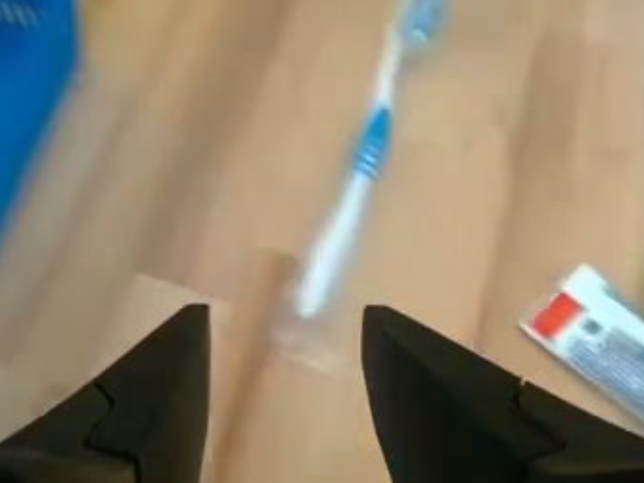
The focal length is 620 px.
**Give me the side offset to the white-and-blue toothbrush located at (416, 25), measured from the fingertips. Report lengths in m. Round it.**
0.07 metres right

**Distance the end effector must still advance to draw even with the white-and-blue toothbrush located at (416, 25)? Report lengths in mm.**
~187 millimetres

